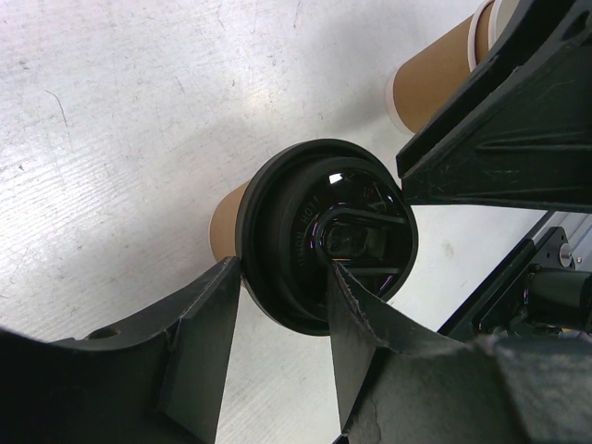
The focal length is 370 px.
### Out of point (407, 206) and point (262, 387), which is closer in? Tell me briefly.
Of point (407, 206) and point (262, 387), the shallower in depth is point (407, 206).

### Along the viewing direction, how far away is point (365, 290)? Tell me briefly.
From where the picture was taken, point (365, 290) is about 10.7 cm away.

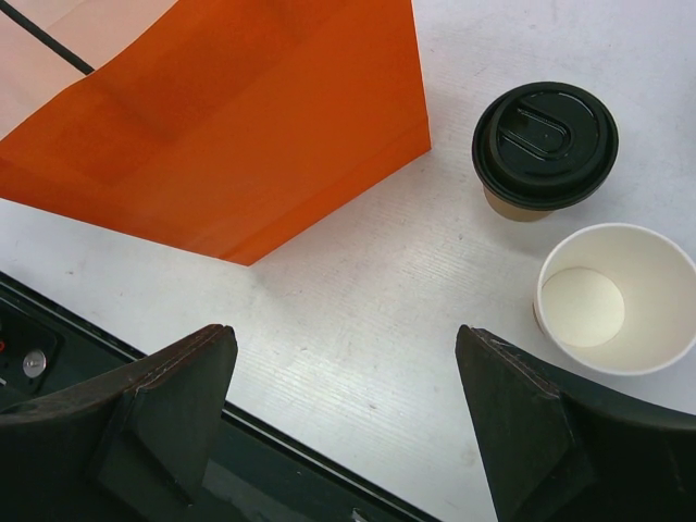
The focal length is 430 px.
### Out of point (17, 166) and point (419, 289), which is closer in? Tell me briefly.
Of point (17, 166) and point (419, 289), the shallower in depth is point (17, 166).

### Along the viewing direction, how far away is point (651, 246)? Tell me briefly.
From where the picture was taken, point (651, 246) is about 24.9 cm away.

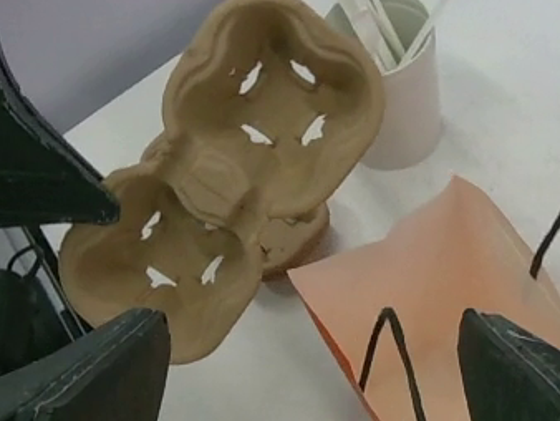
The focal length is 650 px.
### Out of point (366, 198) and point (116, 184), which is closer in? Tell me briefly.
Of point (366, 198) and point (116, 184), the shallower in depth is point (116, 184).

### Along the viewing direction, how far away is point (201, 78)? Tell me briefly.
From where the picture was taken, point (201, 78) is about 34.1 cm away.

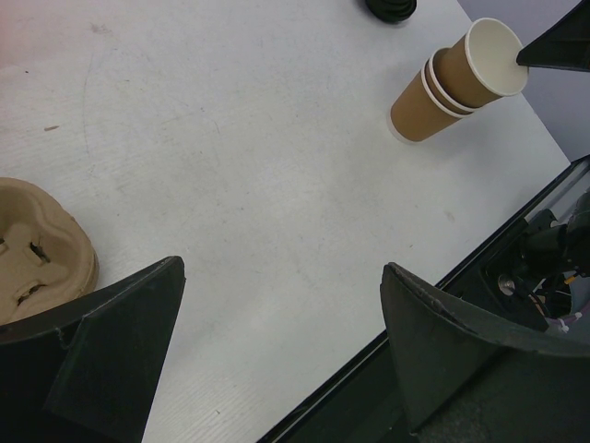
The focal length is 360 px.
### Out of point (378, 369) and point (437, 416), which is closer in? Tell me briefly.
Of point (378, 369) and point (437, 416), the shallower in depth is point (437, 416).

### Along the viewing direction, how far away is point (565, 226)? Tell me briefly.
From where the picture was taken, point (565, 226) is about 45.4 cm away.

